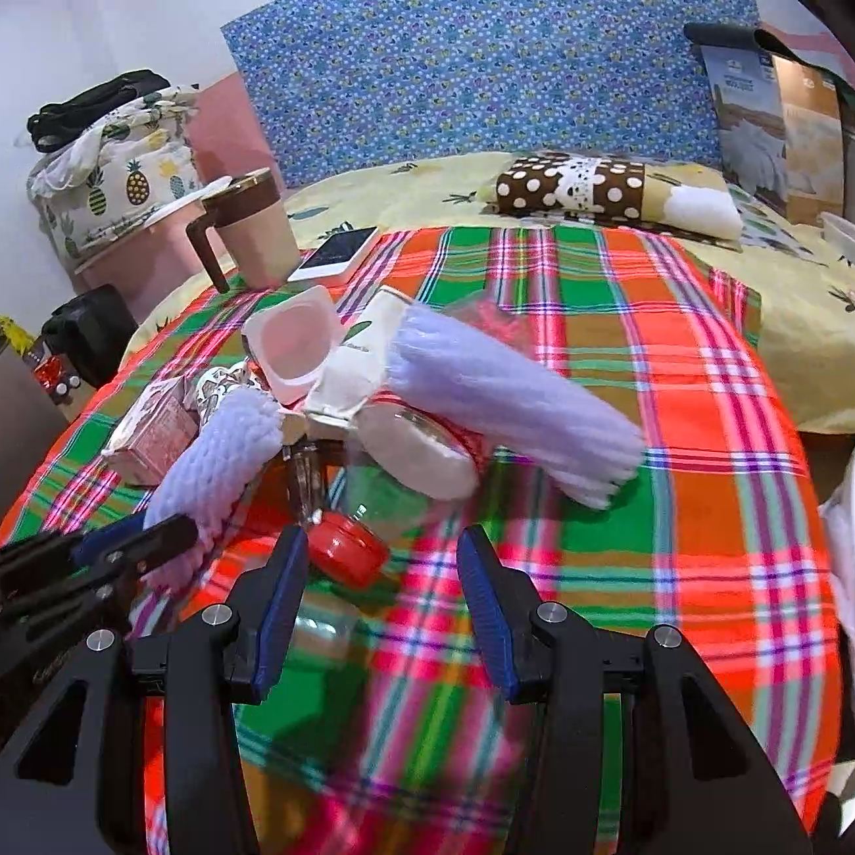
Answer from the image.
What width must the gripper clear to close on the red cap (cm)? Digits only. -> 2.9
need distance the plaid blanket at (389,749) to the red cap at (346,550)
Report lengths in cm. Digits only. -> 7.7
